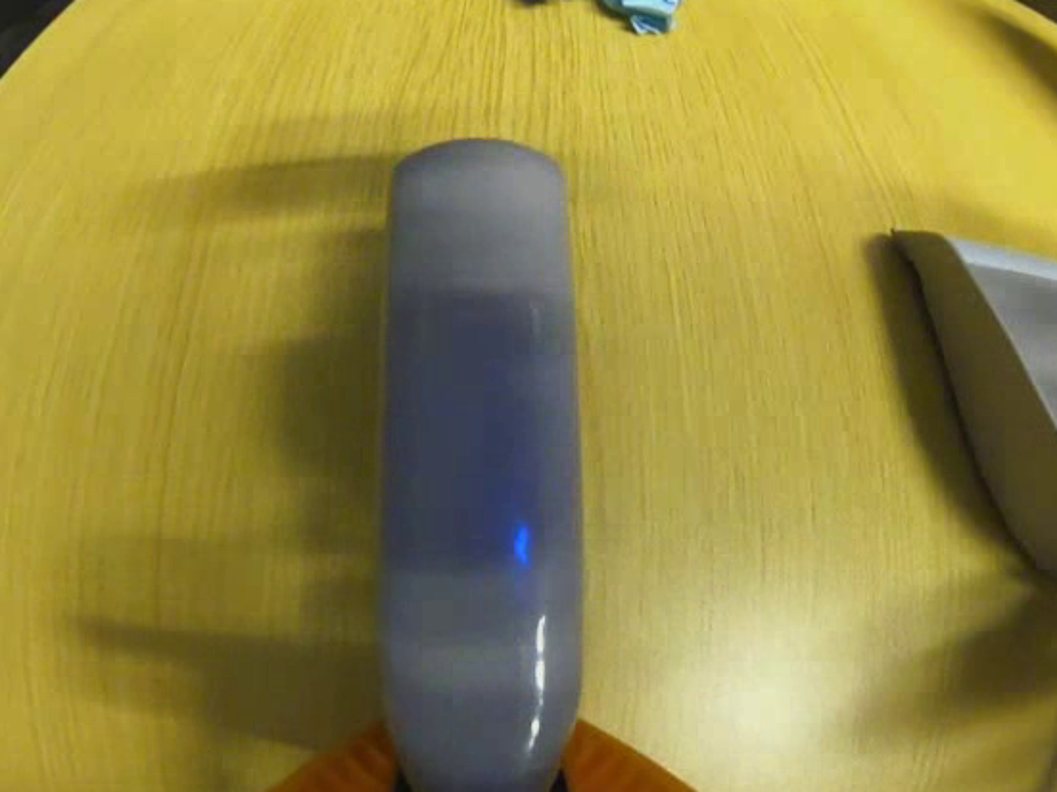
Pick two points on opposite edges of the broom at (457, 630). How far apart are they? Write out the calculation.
Real size ≈ 3.5 cm
Opposite edges: (380, 630), (582, 630)
Size in pixels = 582 − 380 = 202 px
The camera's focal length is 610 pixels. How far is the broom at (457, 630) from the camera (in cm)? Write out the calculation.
Distance from the camera = focal length × real size ÷ size in pixels = 610 × 3.5 ÷ 202 = 10.6 cm
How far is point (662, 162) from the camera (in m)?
0.166
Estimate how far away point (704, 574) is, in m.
0.144
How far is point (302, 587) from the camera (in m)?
0.145
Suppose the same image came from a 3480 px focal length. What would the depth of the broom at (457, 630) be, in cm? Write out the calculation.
Distance from the camera = focal length × real size ÷ size in pixels = 3480 × 3.5 ÷ 202 = 60.3 cm
